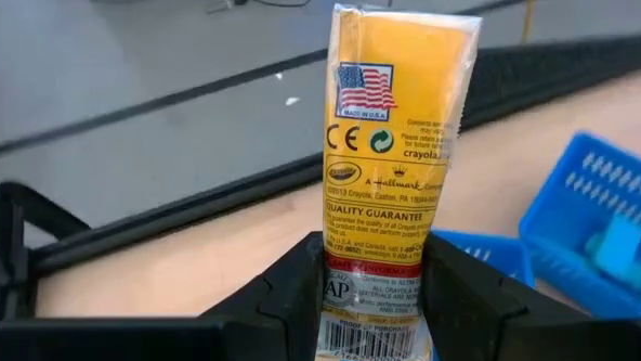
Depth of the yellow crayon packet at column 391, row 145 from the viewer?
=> 8.3 cm
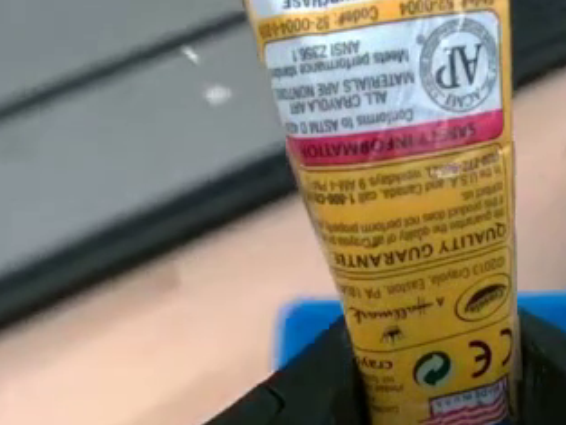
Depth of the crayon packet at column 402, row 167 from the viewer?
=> 7.3 cm
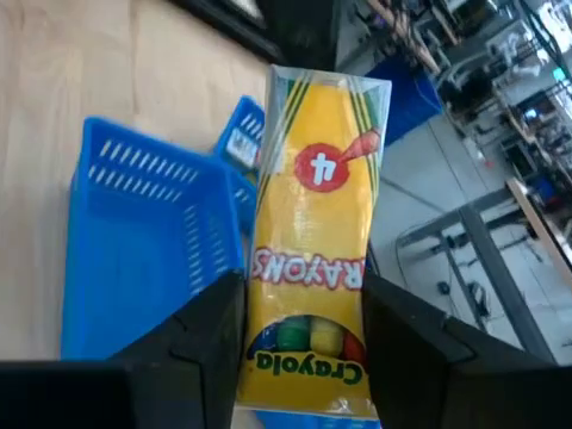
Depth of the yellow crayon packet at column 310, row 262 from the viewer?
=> 9.3 cm
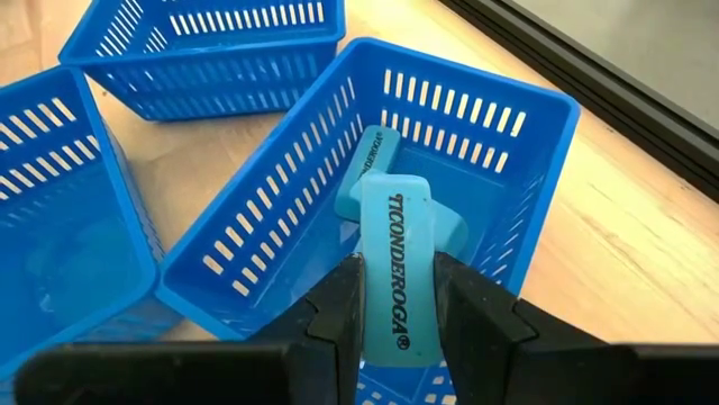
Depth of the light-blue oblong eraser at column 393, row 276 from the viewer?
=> 10.0 cm
